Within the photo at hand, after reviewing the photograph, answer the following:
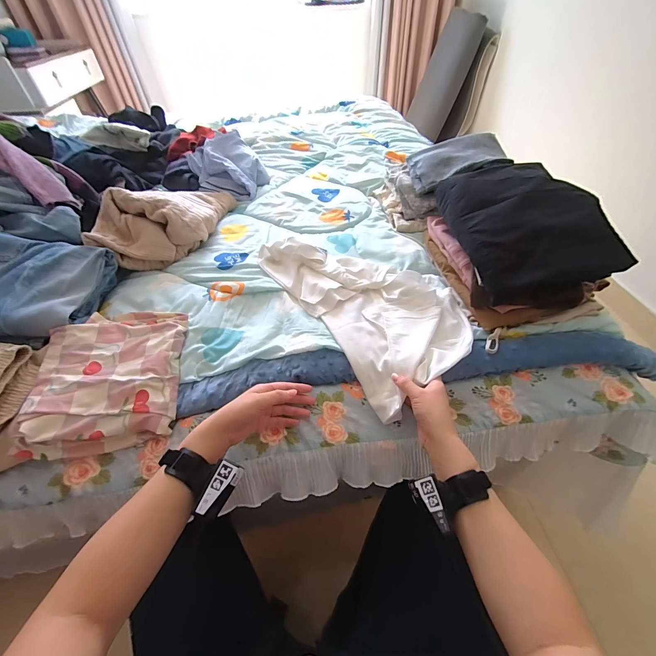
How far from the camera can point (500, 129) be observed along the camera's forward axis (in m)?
1.94

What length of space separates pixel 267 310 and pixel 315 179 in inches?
24.82

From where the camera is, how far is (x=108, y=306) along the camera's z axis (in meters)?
0.66

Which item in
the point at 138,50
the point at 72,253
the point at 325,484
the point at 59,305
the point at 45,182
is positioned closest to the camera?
the point at 325,484

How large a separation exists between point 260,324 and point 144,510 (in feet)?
1.17

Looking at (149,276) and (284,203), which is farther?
(284,203)

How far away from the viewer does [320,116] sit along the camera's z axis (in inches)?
55.80

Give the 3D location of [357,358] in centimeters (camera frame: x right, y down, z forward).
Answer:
(5.1, 5.3, 55.3)

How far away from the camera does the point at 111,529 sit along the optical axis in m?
0.33

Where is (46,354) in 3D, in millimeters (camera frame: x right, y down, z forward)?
(-490, 47, 549)

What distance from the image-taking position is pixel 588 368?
21.83 inches

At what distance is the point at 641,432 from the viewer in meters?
0.53

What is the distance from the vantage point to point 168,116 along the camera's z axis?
216.5cm

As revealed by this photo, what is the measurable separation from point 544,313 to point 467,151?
47.4 centimetres

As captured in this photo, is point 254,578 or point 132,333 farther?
point 132,333

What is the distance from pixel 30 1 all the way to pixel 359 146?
6.379 feet

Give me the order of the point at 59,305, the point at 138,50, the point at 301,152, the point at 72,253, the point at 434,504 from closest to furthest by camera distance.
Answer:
1. the point at 434,504
2. the point at 59,305
3. the point at 72,253
4. the point at 301,152
5. the point at 138,50

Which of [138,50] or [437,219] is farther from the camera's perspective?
[138,50]

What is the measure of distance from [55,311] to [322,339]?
481 mm

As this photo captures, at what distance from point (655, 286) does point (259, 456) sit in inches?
62.41

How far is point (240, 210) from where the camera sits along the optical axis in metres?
0.97

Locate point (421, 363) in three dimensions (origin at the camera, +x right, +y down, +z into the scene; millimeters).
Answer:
(155, 59, 524)

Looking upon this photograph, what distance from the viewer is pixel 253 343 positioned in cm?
59.0
